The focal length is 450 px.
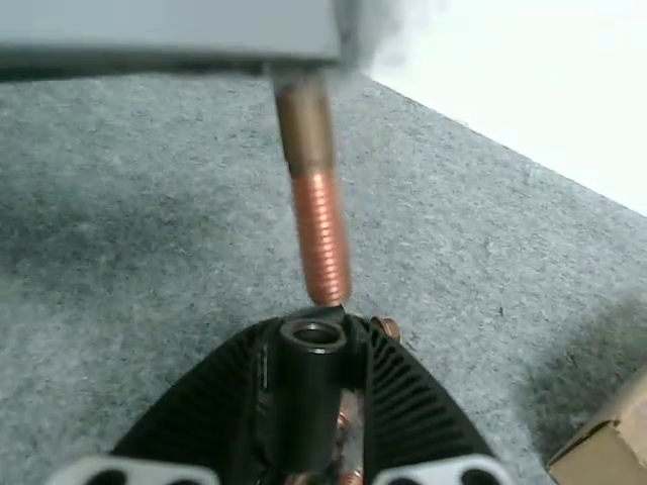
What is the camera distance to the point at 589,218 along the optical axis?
0.380m

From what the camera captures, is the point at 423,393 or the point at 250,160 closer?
the point at 423,393

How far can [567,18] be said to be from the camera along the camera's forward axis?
37.3cm

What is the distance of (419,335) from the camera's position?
252mm

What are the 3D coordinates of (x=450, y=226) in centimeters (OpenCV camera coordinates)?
(8.4, -1.2, 33.2)

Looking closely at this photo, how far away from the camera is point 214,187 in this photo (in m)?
0.309

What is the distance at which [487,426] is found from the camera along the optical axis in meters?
0.222

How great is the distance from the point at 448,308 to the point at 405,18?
31.5 cm

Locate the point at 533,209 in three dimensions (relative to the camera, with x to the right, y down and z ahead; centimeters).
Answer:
(16.0, -2.7, 37.1)

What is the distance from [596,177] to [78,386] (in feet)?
1.399

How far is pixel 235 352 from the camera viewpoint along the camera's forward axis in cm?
10.5

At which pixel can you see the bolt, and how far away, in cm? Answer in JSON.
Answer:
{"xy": [315, 232], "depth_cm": 9.4}

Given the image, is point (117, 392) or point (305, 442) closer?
point (305, 442)

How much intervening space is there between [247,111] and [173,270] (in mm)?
191

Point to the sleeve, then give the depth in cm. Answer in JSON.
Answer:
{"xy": [308, 389], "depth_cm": 10.6}

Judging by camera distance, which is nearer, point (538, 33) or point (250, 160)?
point (250, 160)

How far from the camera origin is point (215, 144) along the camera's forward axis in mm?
346

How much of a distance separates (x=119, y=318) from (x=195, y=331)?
3.6 cm

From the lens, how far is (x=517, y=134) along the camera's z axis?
0.438 meters
